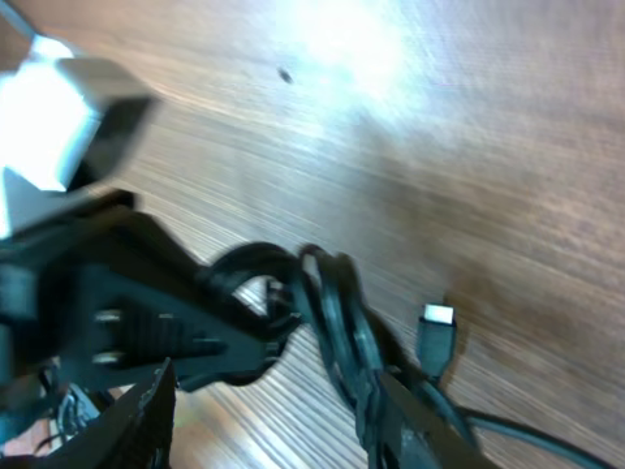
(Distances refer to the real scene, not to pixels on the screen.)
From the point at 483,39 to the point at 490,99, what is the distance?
32 mm

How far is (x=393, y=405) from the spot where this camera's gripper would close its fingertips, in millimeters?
30

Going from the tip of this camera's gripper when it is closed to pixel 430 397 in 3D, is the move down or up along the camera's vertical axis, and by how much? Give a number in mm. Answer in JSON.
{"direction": "down", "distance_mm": 22}

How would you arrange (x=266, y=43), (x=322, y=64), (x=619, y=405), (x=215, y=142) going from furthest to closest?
(x=215, y=142) > (x=266, y=43) > (x=322, y=64) > (x=619, y=405)

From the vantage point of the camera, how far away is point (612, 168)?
0.660ft

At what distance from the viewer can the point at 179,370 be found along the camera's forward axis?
164mm

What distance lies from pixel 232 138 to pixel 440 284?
0.196 meters

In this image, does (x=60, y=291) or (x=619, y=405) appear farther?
(x=619, y=405)

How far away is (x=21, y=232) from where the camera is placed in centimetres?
14.6

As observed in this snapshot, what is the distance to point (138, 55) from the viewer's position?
1.341 feet

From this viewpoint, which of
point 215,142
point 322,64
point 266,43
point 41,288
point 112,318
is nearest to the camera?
point 41,288

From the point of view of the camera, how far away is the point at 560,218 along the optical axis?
0.214 metres

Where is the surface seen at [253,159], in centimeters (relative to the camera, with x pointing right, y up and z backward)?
(-4.7, 5.8, -32.7)

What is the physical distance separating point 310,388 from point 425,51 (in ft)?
0.770

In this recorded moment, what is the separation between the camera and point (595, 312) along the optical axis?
20.8 centimetres

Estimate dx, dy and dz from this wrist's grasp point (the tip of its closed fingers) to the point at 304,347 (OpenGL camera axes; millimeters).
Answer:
(3, -48, -215)

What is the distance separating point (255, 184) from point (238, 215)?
0.102ft

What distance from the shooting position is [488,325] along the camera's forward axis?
0.772ft

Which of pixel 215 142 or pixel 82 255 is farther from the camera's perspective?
pixel 215 142

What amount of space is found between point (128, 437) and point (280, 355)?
0.110 meters

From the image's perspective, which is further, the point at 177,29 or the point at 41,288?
the point at 177,29

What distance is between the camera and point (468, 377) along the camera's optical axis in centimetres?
24.4

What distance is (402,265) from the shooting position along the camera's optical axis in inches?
10.30

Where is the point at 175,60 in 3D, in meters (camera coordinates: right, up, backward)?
(-0.126, 0.160, -0.376)

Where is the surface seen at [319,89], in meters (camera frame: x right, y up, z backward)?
(0.004, 0.098, -0.288)

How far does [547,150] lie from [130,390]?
0.214 meters

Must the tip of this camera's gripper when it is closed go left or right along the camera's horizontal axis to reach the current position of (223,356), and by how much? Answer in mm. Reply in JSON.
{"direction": "left", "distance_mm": 25}
